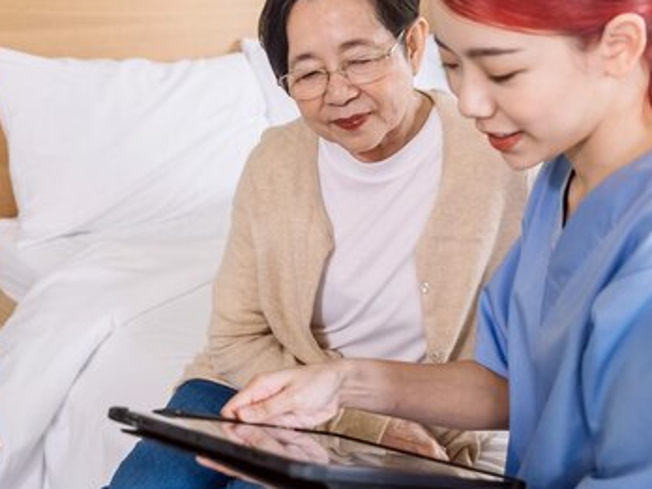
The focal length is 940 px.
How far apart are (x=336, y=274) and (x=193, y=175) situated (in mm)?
847

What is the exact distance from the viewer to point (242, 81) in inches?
89.3

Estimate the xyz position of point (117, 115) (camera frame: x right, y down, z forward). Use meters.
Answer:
(-0.46, -0.29, 2.06)

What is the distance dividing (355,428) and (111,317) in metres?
0.56

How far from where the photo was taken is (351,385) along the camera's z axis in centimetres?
108

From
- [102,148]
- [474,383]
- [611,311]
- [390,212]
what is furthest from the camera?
[102,148]

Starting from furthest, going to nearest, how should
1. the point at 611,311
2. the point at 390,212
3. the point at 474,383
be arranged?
the point at 390,212 → the point at 474,383 → the point at 611,311

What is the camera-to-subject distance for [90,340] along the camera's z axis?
1.56 m

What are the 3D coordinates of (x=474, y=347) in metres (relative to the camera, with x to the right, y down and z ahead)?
(0.18, 0.13, 1.20)

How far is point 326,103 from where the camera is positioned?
1.24 metres

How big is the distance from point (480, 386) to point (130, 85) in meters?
1.30

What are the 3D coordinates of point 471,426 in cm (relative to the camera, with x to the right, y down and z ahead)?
(16, 21, 111)

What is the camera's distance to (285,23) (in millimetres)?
1246

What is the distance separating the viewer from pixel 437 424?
1.11 m

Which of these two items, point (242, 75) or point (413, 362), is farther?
point (242, 75)

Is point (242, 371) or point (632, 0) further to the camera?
point (242, 371)

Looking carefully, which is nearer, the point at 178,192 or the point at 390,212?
the point at 390,212

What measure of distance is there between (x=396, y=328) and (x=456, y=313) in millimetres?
97

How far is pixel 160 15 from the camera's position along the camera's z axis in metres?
2.29

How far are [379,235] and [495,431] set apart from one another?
29 centimetres

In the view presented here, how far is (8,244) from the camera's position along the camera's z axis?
1978mm

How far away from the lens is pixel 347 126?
4.11 feet

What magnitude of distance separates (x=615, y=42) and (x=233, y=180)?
4.64ft
